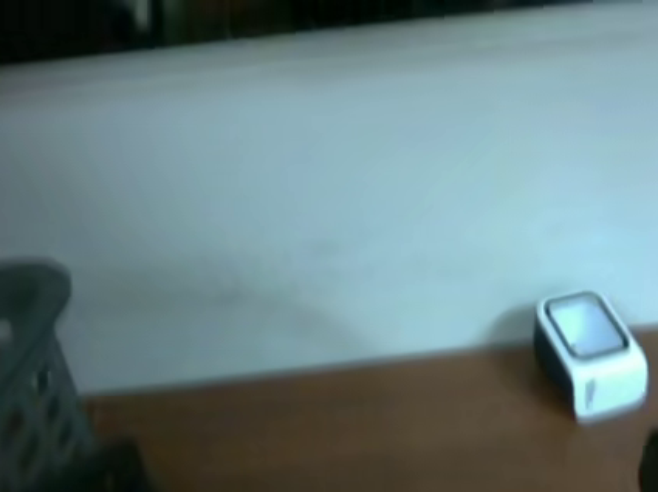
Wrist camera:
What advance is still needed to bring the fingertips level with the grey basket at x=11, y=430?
approximately 13.4 cm
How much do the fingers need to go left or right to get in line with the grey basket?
20.8 cm to the left
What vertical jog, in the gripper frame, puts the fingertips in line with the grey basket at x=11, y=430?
11.9 cm down
